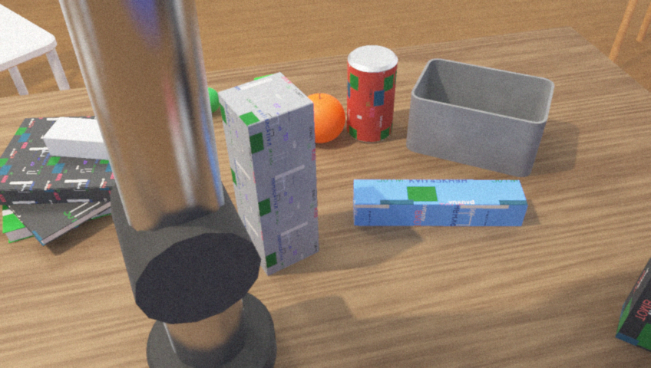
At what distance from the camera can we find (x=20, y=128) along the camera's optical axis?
0.747 metres

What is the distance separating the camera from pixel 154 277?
1.238 feet

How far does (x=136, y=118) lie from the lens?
31.9 centimetres

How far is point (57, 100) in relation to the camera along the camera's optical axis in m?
0.891

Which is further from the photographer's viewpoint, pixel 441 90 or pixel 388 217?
pixel 441 90

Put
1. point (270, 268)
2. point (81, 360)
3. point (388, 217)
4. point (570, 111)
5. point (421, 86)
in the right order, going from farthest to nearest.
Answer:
point (570, 111) → point (421, 86) → point (388, 217) → point (270, 268) → point (81, 360)

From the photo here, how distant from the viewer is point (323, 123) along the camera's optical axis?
2.475 feet

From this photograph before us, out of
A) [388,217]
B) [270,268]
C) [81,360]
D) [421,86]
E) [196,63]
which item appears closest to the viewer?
[196,63]

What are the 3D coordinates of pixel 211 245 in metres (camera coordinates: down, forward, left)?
(0.042, 0.383, 0.078)

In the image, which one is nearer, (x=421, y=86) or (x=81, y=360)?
(x=81, y=360)

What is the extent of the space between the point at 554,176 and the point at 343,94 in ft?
1.115

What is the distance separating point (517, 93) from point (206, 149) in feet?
1.817

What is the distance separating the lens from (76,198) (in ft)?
2.197

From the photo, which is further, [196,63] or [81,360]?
[81,360]

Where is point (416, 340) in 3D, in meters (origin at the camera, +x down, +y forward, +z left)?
(0.157, 0.559, -0.091)

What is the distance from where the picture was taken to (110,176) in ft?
2.204

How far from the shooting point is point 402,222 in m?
0.671

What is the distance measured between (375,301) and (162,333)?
0.714 ft

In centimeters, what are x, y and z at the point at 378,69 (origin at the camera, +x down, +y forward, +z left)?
(-14.7, 71.5, -6.7)

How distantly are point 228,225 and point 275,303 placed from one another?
0.750ft

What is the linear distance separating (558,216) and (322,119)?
0.323 m

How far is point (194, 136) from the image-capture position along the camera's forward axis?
0.346 metres

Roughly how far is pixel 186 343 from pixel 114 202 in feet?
0.449
